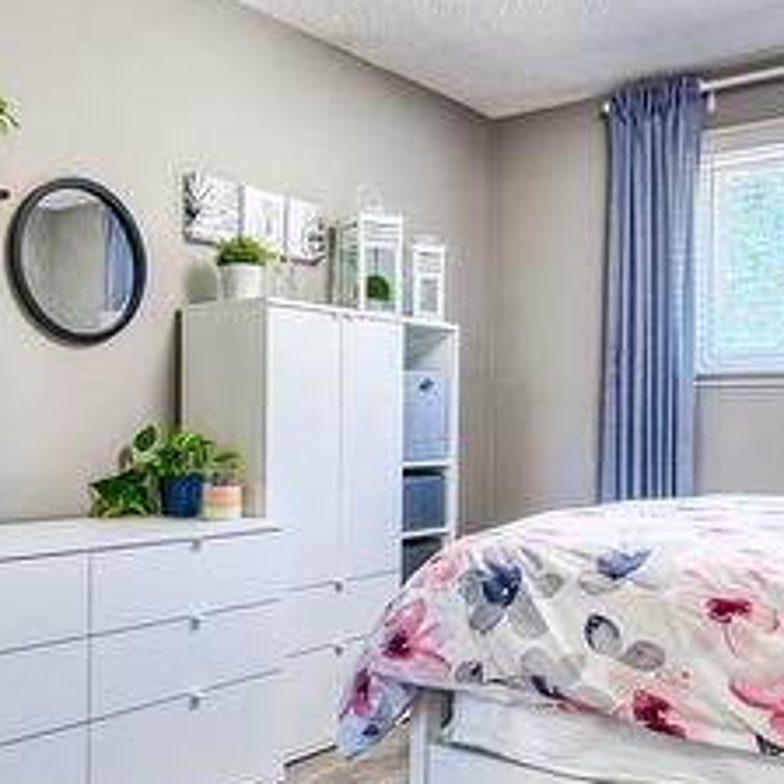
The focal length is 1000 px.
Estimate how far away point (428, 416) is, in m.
3.62
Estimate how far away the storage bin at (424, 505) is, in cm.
365.4
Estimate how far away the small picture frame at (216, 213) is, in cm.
318.7
